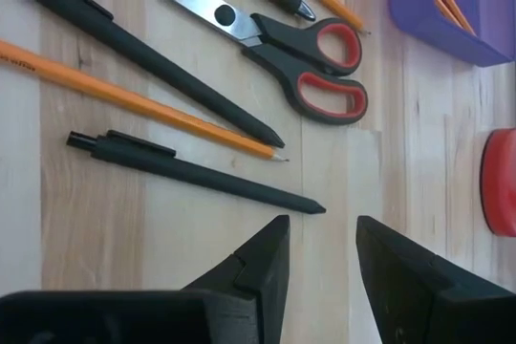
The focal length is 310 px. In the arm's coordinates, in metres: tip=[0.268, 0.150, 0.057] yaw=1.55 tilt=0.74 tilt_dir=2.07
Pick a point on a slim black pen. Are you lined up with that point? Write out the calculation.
Slim black pen: at (195, 172)
Spot straight below the gripper: (228, 205)
Gap right in the picture ≈ -0.020 m
Gap up in the picture ≈ 0.019 m
Picture right, in the arm's axes = (cos(yaw), sin(yaw)) = (cos(1.55), sin(1.55)) = (0.021, 1.000)
Picture up, in the arm's axes = (-sin(yaw), cos(yaw)) = (-1.000, 0.021)
Move = gap right * picture right + gap up * picture up = -0.020 * (0.021, 1.000) + 0.019 * (-1.000, 0.021) = (-0.019, -0.020) m
Target = tip + move = (0.268, 0.150) + (-0.019, -0.020) = (0.249, 0.130) m
Length of the move = sqrt((-0.019)^2 + (-0.020)^2) = 0.028 m
Lined up (within 0.02 m)? 0.028 >= 0.02, so no
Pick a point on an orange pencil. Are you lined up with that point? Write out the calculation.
Orange pencil: at (132, 96)
Spot straight below the gripper: (228, 205)
Gap right in the picture ≈ -0.047 m
Gap up in the picture ≈ 0.052 m
Picture right, in the arm's axes = (cos(yaw), sin(yaw)) = (cos(1.55), sin(1.55)) = (0.021, 1.000)
Picture up, in the arm's axes = (-sin(yaw), cos(yaw)) = (-1.000, 0.021)
Move = gap right * picture right + gap up * picture up = -0.047 * (0.021, 1.000) + 0.052 * (-1.000, 0.021) = (-0.053, -0.046) m
Target = tip + move = (0.268, 0.150) + (-0.053, -0.046) = (0.215, 0.104) m
Length of the move = sqrt((-0.053)^2 + (-0.046)^2) = 0.070 m
Lined up (within 0.02 m)? 0.070 >= 0.02, so no
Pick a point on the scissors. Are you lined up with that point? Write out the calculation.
Scissors: at (304, 66)
Spot straight below the gripper: (228, 205)
Gap right in the picture ≈ 0.049 m
Gap up in the picture ≈ 0.085 m
Picture right, in the arm's axes = (cos(yaw), sin(yaw)) = (cos(1.55), sin(1.55)) = (0.021, 1.000)
Picture up, in the arm's axes = (-sin(yaw), cos(yaw)) = (-1.000, 0.021)
Move = gap right * picture right + gap up * picture up = 0.049 * (0.021, 1.000) + 0.085 * (-1.000, 0.021) = (-0.084, 0.051) m
Target = tip + move = (0.268, 0.150) + (-0.084, 0.051) = (0.184, 0.201) m
Length of the move = sqrt((-0.084)^2 + 0.051^2) = 0.098 m
Lined up (within 0.02 m)? 0.098 >= 0.02, so no
